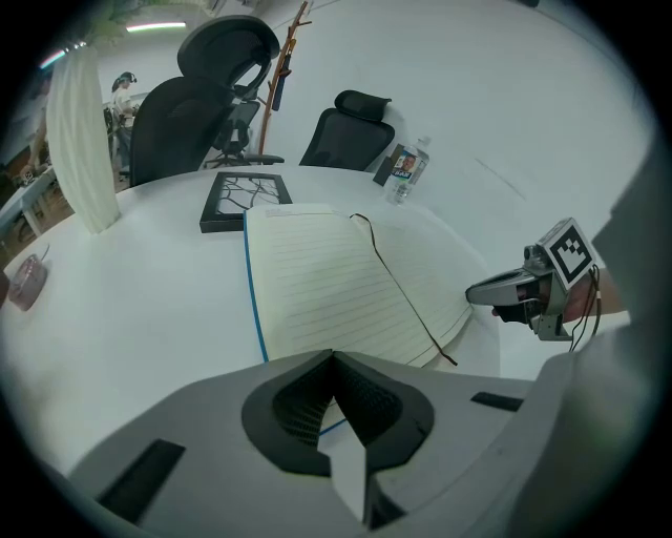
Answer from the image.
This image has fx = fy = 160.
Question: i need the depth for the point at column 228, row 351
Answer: 8.7 cm

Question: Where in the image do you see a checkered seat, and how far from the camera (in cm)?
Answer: no checkered seat visible

